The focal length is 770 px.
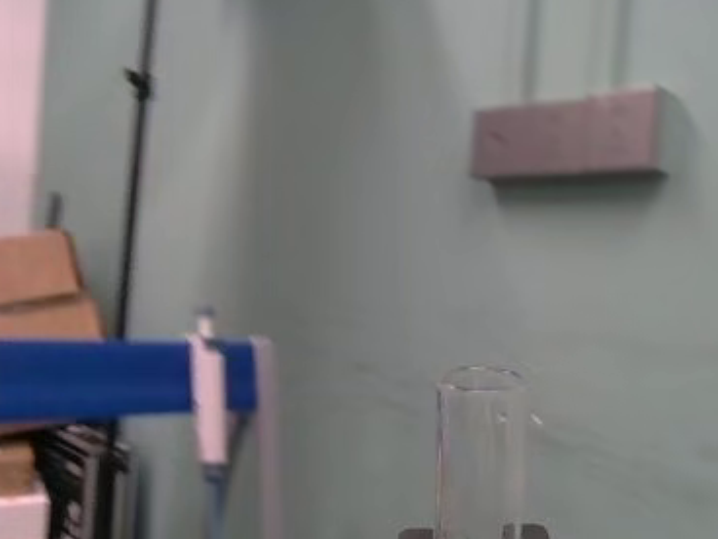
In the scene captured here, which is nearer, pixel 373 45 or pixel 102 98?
pixel 373 45

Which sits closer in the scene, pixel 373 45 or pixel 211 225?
pixel 373 45

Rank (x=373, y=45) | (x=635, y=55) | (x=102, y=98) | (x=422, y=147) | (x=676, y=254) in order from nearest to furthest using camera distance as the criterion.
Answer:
(x=676, y=254)
(x=635, y=55)
(x=422, y=147)
(x=373, y=45)
(x=102, y=98)

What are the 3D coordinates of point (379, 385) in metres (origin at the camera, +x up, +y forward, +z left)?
(-0.174, 1.152, -0.032)

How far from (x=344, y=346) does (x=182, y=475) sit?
26.13 inches

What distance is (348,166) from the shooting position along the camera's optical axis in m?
1.249

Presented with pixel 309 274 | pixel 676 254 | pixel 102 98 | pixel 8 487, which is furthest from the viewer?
pixel 102 98

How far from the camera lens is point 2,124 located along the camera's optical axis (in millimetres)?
2686

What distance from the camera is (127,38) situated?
83.31 inches

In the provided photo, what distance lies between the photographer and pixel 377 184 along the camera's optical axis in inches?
46.66

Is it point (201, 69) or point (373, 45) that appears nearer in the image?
point (373, 45)

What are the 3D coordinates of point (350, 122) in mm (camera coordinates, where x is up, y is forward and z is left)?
(238, 1251, 12)

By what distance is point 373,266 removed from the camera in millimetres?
1182

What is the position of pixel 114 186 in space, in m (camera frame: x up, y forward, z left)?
(0.223, 2.135, 0.655)

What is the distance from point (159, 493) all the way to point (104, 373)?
3.871ft

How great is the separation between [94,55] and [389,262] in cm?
155.2

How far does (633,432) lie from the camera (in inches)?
31.70

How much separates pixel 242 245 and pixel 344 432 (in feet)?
1.520

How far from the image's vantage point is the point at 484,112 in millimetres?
962

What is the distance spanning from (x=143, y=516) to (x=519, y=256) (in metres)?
1.288

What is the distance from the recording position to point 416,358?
1091 millimetres

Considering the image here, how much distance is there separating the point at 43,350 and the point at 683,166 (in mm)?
638

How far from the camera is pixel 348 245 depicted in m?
1.237
